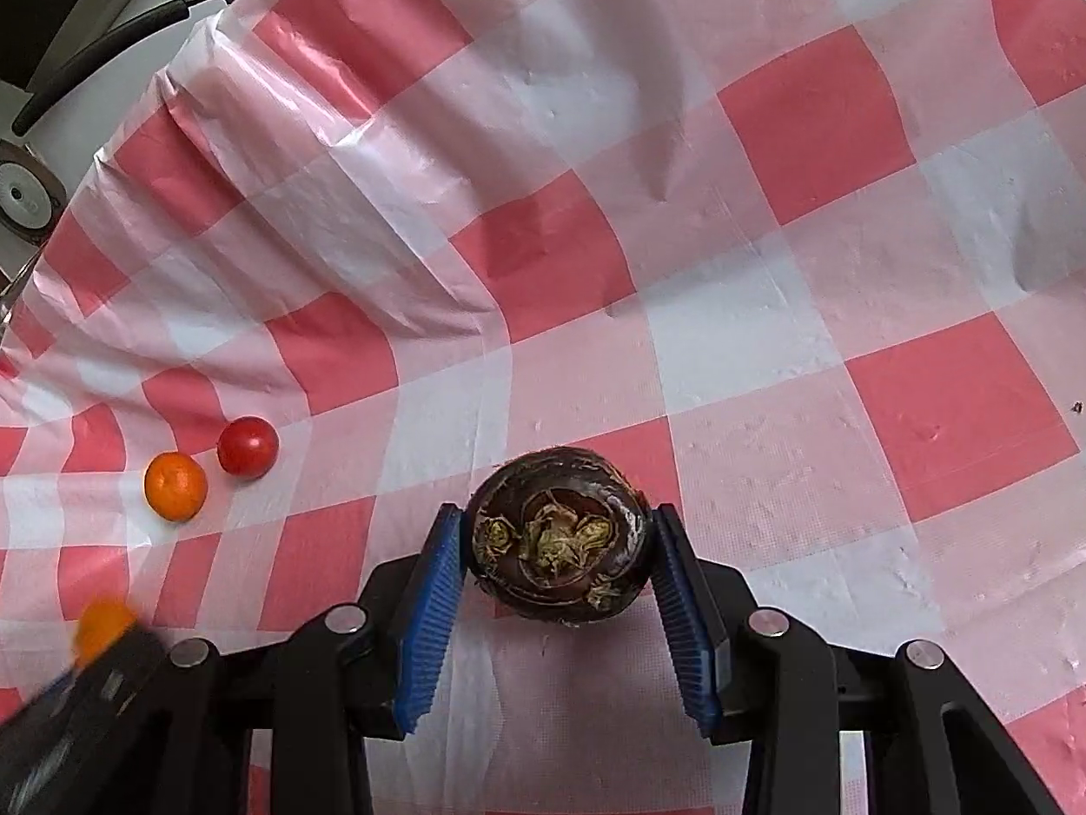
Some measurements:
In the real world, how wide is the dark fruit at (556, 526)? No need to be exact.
Approximately 37 millimetres.
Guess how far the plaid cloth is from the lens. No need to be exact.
It's 154 millimetres away.
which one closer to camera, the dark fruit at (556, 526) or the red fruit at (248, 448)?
The dark fruit is nearer.
